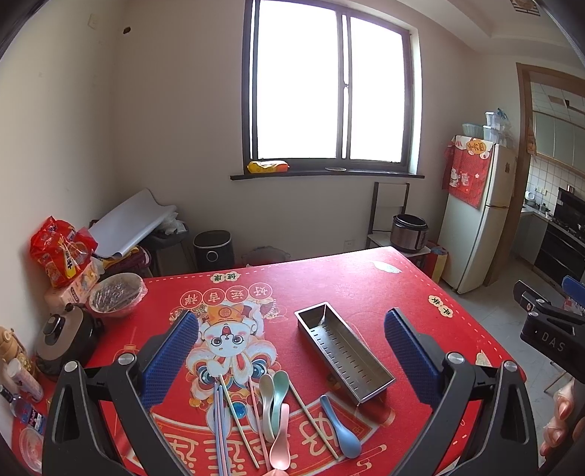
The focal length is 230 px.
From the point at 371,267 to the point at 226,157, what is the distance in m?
1.025

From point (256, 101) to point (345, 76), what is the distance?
2.226 feet

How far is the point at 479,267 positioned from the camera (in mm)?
1567

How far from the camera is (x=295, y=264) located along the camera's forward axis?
83.5 centimetres

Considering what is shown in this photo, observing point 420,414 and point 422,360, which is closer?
point 422,360

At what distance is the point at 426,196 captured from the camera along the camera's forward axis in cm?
182.2

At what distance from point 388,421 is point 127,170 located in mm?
1648

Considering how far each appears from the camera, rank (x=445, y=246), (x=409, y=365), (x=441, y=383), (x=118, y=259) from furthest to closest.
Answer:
(x=445, y=246) > (x=118, y=259) > (x=409, y=365) > (x=441, y=383)

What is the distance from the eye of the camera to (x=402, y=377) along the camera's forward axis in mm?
400

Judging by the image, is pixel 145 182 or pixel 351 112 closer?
pixel 145 182

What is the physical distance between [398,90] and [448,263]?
5.248 feet

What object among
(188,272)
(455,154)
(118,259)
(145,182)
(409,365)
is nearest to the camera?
(409,365)

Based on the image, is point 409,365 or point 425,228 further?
point 425,228

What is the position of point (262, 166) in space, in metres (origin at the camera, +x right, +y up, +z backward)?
(-0.187, 0.443, -1.369)

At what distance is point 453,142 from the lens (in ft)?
4.988

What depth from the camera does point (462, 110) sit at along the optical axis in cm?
149.3

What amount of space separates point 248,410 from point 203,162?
1282 millimetres

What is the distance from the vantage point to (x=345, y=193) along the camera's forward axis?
5.238 feet

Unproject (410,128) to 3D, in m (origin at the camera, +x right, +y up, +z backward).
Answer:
(1.027, 0.958, -1.648)

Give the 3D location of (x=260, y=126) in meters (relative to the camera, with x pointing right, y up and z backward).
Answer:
(-0.209, 0.731, -1.375)

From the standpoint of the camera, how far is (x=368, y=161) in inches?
66.82

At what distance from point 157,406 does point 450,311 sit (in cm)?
82.2

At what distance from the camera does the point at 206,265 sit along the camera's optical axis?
1264 millimetres
